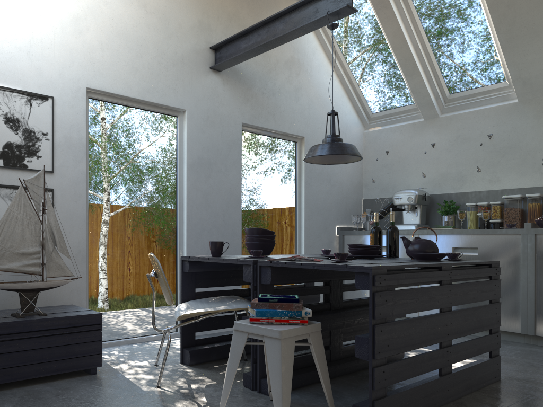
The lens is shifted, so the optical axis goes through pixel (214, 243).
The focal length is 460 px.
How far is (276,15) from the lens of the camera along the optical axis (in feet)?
12.6

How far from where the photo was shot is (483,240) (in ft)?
14.6

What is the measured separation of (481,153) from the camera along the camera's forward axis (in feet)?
16.3

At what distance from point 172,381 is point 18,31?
2723 mm

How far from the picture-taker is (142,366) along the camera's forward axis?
332 centimetres

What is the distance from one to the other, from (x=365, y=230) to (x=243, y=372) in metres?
3.34

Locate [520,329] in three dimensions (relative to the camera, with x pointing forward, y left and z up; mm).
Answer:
(4192, -2765, -780)

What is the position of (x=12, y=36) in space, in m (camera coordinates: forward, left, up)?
(3.37, 1.45, 1.50)

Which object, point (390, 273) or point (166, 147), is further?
point (166, 147)

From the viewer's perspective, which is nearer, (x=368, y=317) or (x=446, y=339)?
(x=446, y=339)

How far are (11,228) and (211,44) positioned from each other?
2733 mm

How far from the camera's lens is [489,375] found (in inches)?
117

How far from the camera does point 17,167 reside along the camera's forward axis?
11.1 ft

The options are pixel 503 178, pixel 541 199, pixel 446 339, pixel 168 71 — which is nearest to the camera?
pixel 446 339

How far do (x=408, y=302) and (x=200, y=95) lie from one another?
2912mm

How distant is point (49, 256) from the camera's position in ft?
10.1

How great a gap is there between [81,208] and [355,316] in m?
2.22

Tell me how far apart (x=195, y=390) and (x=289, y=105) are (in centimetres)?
357

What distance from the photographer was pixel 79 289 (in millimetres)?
3687

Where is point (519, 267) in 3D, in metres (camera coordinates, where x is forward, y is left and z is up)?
(4.22, -2.78, -0.22)

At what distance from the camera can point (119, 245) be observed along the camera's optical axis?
401 cm

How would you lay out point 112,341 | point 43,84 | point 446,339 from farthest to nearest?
point 112,341
point 43,84
point 446,339
